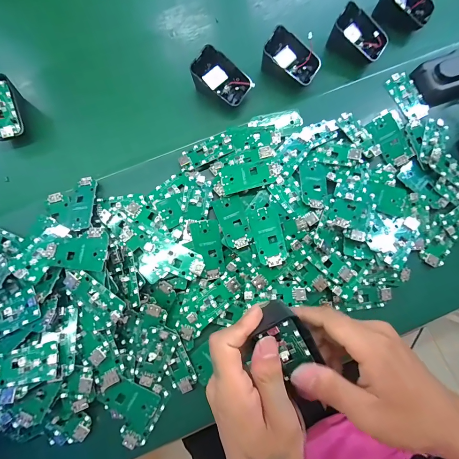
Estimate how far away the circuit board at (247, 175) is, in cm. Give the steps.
Edge pixels: (213, 187), (280, 168)
Real size: about 7.9 cm
Size in pixels = sqrt((280 - 213)^2 + (187 - 168)^2) = 70 px
Focal length: about 290 px
Distance = focal length * real size / size in pixels = 290 * 7.9 / 70 = 32.7 cm
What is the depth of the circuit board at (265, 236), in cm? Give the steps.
Edge pixels: (261, 207), (275, 266)
Real size: about 6.4 cm
Size in pixels = sqrt((275 - 261)^2 + (266 - 207)^2) = 61 px
Distance = focal length * real size / size in pixels = 290 * 6.4 / 61 = 30.4 cm
